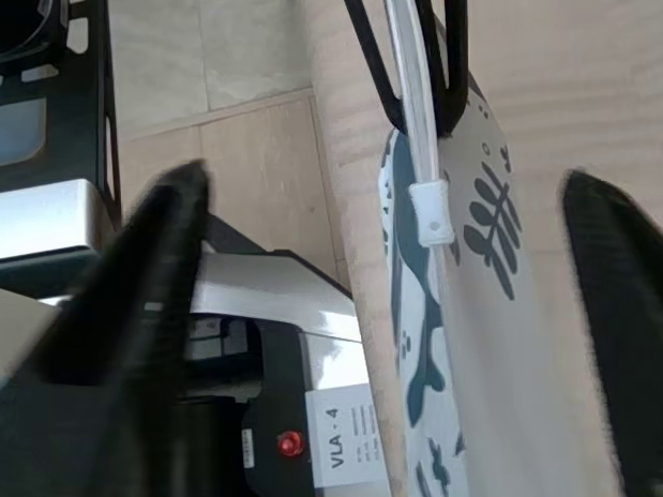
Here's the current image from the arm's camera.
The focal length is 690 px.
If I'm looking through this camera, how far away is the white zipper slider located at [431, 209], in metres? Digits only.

0.134

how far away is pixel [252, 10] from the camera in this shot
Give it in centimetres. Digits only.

133.6

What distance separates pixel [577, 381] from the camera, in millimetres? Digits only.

245

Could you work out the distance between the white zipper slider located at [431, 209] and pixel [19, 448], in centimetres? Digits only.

8.7

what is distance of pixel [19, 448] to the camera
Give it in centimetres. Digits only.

6.9

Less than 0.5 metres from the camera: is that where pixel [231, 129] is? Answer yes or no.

no

